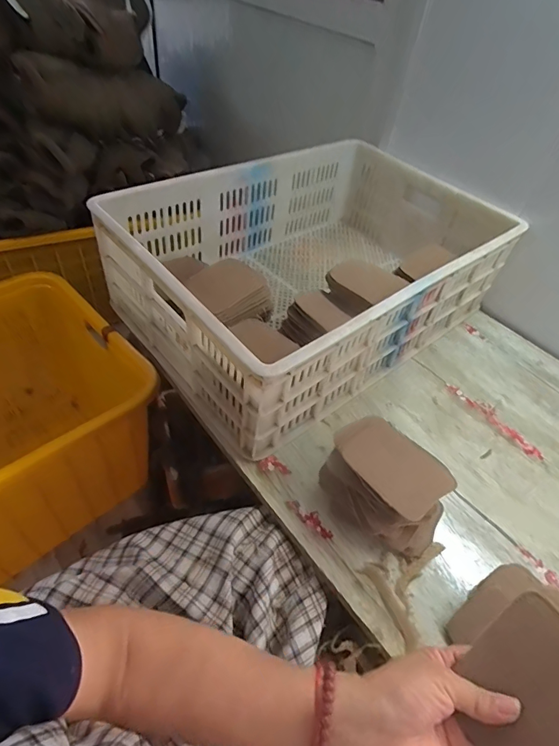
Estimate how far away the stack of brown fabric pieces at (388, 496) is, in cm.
51.0
